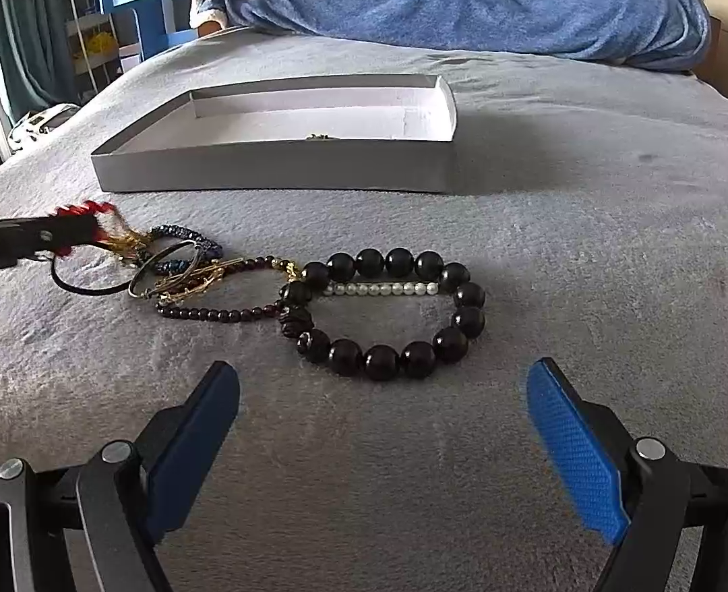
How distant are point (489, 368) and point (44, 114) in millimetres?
1988

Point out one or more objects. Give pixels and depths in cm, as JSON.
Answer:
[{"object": "shallow grey tray", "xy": [277, 170], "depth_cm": 26.5}]

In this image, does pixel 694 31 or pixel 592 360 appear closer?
pixel 592 360

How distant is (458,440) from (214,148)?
234mm

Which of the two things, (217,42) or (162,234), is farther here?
(217,42)

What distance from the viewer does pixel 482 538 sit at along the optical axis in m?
0.106

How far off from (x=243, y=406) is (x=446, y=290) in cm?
10.4

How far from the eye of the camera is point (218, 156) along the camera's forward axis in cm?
26.1

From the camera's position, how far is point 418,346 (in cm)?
15.9

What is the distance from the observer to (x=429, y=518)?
4.47 inches

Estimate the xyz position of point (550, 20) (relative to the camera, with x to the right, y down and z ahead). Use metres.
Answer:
(0.426, -0.622, 0.724)

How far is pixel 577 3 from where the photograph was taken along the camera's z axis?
0.682 m

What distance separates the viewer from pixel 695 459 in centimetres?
11.0

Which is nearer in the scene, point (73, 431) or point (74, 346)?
point (73, 431)

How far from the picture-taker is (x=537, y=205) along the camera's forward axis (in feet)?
0.817

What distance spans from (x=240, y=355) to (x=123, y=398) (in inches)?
2.18

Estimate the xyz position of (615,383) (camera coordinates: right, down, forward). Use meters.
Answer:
(0.101, 0.038, 0.144)

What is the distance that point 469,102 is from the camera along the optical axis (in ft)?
1.405
